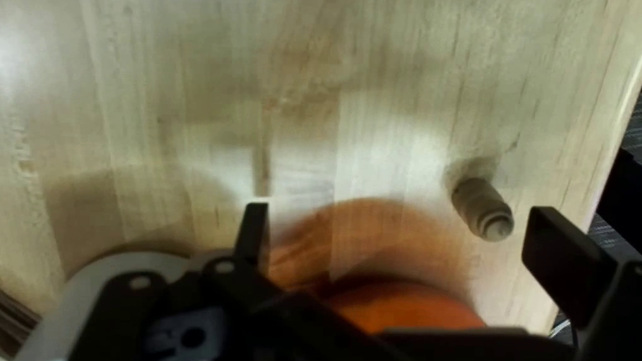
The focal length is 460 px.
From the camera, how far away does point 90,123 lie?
15.3 cm

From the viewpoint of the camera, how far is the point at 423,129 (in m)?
0.163

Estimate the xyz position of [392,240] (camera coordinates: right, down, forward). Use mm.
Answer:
(28, 24, 184)

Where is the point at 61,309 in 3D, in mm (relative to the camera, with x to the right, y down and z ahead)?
(-86, 43, 153)

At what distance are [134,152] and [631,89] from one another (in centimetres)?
17.3

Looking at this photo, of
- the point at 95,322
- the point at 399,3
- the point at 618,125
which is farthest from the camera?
the point at 618,125

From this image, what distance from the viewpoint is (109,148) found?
0.519 ft

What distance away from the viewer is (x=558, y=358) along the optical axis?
0.298 feet

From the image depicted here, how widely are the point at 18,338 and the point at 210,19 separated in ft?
0.481

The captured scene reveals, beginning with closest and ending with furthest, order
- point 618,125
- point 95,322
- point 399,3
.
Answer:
point 95,322 < point 399,3 < point 618,125

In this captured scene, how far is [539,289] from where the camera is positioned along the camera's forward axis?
0.663 feet

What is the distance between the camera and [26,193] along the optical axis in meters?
0.164

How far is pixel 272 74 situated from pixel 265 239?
5.4 centimetres

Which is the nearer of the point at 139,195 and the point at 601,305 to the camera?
the point at 601,305

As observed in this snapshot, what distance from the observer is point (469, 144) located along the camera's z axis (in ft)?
0.546

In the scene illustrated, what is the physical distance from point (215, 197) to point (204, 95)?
1.54 inches

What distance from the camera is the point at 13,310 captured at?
18.3cm

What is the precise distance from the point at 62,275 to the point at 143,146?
6.9 centimetres

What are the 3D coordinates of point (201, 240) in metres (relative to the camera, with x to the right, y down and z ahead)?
(-0.046, 0.023, 0.179)

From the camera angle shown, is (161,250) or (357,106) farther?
(161,250)

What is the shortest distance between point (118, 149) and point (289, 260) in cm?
7.7

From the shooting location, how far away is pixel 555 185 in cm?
17.7

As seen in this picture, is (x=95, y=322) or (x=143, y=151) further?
(x=143, y=151)
